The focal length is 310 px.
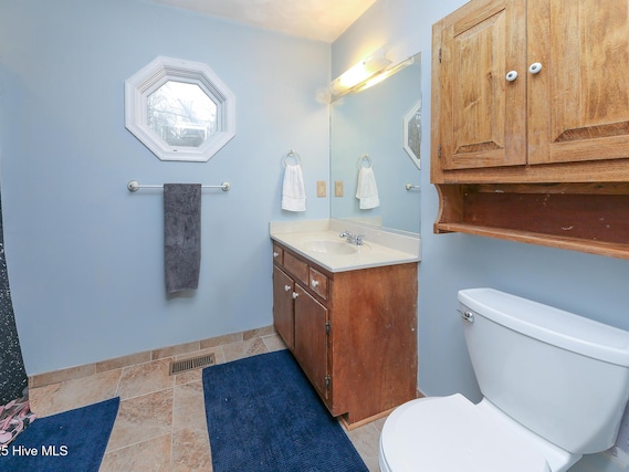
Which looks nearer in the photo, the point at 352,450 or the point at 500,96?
the point at 500,96

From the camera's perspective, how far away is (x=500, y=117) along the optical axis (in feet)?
3.18

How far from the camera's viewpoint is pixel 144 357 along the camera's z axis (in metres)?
2.06

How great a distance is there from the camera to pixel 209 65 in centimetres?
207

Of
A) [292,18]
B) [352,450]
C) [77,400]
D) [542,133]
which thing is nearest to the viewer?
[542,133]

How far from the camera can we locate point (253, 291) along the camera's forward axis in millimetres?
2332

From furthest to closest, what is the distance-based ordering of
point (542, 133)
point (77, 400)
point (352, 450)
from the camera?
point (77, 400)
point (352, 450)
point (542, 133)

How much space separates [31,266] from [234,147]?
1.37 m

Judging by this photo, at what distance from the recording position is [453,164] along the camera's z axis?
1140 mm

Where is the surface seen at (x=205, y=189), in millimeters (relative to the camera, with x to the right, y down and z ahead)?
(-738, -315, 2109)

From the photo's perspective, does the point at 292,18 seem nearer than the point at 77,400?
No

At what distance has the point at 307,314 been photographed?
5.53 ft

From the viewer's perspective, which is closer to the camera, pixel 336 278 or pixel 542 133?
pixel 542 133

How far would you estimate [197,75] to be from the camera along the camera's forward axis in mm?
2072

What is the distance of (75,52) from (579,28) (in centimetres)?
232

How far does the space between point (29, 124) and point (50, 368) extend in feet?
4.62

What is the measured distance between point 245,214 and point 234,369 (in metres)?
1.04

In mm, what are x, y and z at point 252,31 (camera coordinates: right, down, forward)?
(-427, -1420, 2153)

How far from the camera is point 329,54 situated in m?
2.39

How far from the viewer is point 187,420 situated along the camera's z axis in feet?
5.10

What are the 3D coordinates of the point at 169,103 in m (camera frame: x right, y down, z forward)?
(-0.94, -0.86, 2.03)

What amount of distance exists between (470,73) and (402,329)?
1.16 metres

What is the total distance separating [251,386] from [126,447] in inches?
24.6
